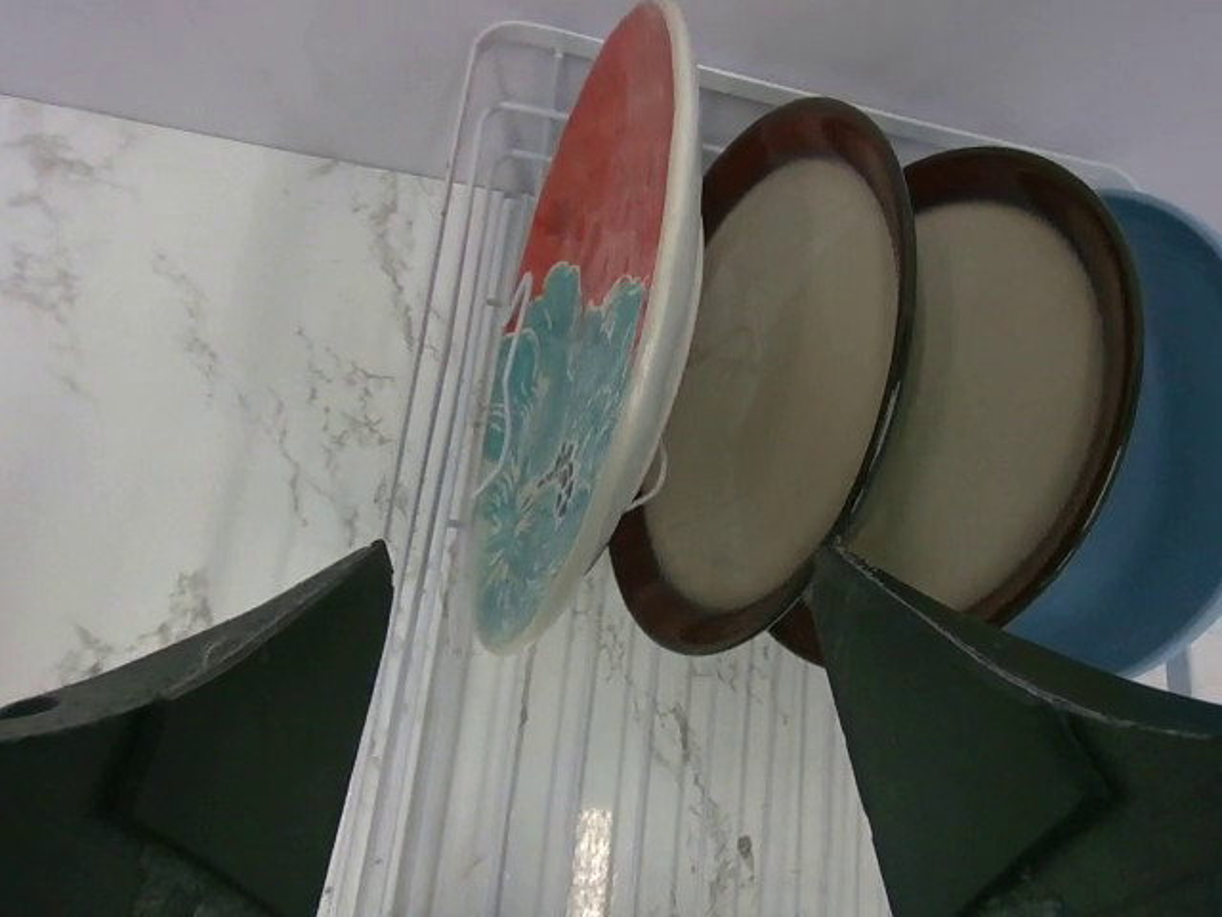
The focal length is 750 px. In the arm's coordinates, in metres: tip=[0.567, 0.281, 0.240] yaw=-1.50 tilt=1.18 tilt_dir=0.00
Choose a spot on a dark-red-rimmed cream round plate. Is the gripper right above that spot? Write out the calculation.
Dark-red-rimmed cream round plate: pixel (774, 434)
Spot straight below the gripper: (573, 588)
Gap right in the picture: about 0.074 m
Gap up in the picture: about 0.060 m
Picture right, in the arm's axes = (cos(yaw), sin(yaw)) = (cos(-1.50), sin(-1.50)) = (0.071, -0.997)
Picture up, in the arm's axes = (-sin(yaw), cos(yaw)) = (0.997, 0.071)
Move = gap right * picture right + gap up * picture up = 0.074 * (0.071, -0.997) + 0.060 * (0.997, 0.071) = (0.065, -0.070) m
Target = tip + move = (0.567, 0.281) + (0.065, -0.070) = (0.632, 0.211) m
Length of the move = sqrt(0.065^2 + (-0.070)^2) = 0.096 m
Lined up (within 0.02 m)? 0.096 >= 0.02, so no
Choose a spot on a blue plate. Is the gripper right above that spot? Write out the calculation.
Blue plate: pixel (1135, 597)
Spot straight below the gripper: (573, 588)
Gap right in the picture: about 0.204 m
Gap up in the picture: about 0.007 m
Picture right, in the arm's axes = (cos(yaw), sin(yaw)) = (cos(-1.50), sin(-1.50)) = (0.071, -0.997)
Picture up, in the arm's axes = (-sin(yaw), cos(yaw)) = (0.997, 0.071)
Move = gap right * picture right + gap up * picture up = 0.204 * (0.071, -0.997) + 0.007 * (0.997, 0.071) = (0.021, -0.203) m
Target = tip + move = (0.567, 0.281) + (0.021, -0.203) = (0.588, 0.078) m
Length of the move = sqrt(0.021^2 + (-0.203)^2) = 0.204 m
Lined up (within 0.02 m)? 0.204 >= 0.02, so no
